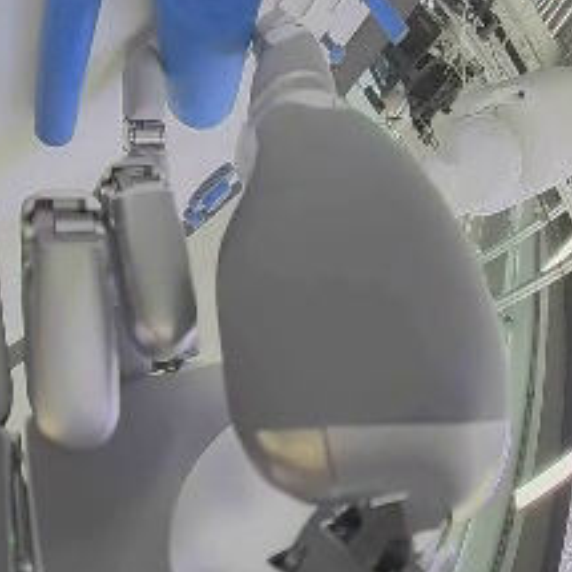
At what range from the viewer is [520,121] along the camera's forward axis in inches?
15.30

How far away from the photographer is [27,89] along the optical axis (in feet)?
0.28

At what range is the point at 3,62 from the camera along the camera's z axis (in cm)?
6.9

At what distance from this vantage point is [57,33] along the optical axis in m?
0.06

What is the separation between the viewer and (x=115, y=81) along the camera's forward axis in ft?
0.37

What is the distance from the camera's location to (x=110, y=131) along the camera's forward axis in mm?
137

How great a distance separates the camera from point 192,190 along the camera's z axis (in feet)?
1.13

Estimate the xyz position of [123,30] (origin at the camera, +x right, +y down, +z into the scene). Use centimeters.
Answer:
(-5.3, -6.7, 9.6)

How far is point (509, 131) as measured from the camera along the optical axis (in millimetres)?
389

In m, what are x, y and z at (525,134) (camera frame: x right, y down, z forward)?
(0.307, -0.126, 0.386)

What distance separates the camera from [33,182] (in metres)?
0.12

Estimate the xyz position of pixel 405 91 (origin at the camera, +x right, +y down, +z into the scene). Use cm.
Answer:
(68.6, -80.1, 179.4)
